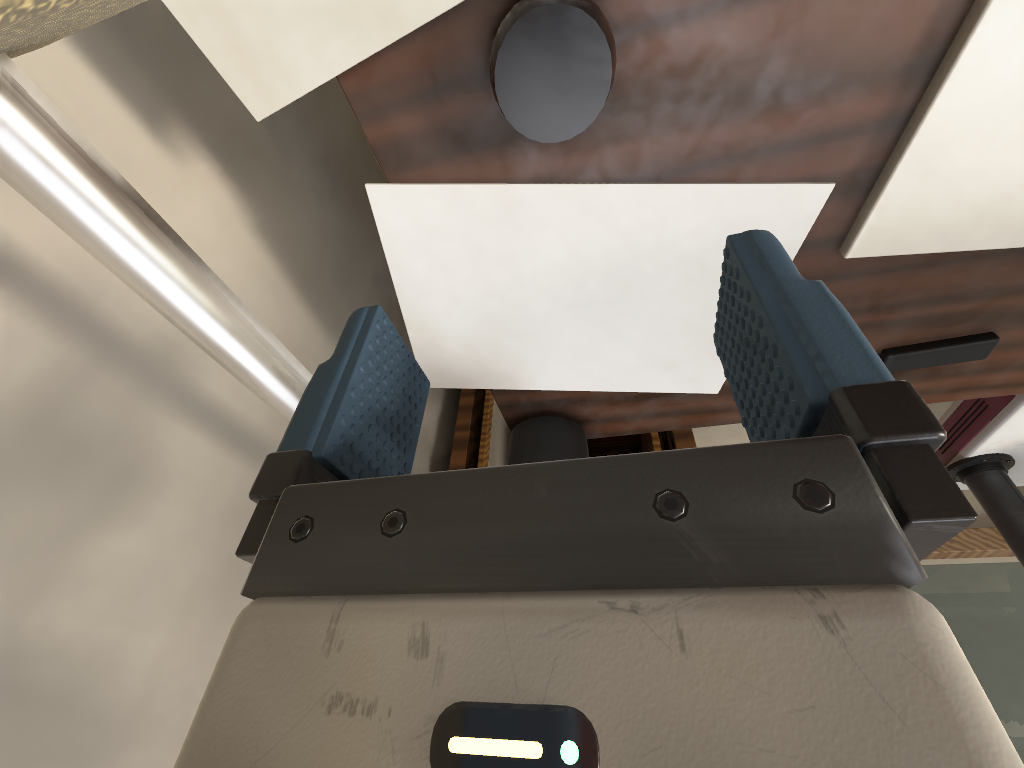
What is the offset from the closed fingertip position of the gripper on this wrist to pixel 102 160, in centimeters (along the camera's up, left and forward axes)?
(5.5, 14.7, 1.1)

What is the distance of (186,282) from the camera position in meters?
0.163

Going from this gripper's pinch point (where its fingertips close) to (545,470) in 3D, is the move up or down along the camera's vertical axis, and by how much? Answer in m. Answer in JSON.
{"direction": "down", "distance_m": 0.033}

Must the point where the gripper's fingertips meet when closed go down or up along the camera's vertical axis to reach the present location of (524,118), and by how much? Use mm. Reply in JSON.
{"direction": "up", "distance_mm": 141}

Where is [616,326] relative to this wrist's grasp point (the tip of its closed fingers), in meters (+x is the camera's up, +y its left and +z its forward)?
(0.037, -0.090, 0.284)

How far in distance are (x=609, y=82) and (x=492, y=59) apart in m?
0.068

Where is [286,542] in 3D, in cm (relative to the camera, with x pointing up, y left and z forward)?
(-2.7, 3.9, 7.3)

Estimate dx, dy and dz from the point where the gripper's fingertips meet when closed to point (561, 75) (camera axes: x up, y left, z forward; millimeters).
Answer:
(154, -16, 108)

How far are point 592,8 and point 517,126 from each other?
66 mm

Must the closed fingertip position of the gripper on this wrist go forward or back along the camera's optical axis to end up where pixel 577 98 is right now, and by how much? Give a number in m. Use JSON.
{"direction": "forward", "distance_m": 0.117}

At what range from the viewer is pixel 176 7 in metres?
0.242

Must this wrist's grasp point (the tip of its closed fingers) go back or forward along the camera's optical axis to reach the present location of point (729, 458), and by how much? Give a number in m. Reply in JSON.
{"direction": "back", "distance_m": 0.068}

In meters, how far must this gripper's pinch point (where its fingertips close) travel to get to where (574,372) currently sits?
0.343

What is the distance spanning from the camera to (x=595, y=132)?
11.22 inches

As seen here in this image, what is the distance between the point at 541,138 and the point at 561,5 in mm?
63

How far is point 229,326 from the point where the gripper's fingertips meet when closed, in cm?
14.0

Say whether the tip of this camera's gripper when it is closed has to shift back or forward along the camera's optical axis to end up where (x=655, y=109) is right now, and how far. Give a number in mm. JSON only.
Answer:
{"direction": "forward", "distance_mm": 144}

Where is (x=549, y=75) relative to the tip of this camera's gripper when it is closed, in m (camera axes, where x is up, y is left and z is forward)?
(0.154, -0.009, 0.109)

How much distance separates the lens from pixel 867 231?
1.041ft

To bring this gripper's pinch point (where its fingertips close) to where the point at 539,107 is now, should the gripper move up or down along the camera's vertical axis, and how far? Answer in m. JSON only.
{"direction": "up", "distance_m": 0.144}
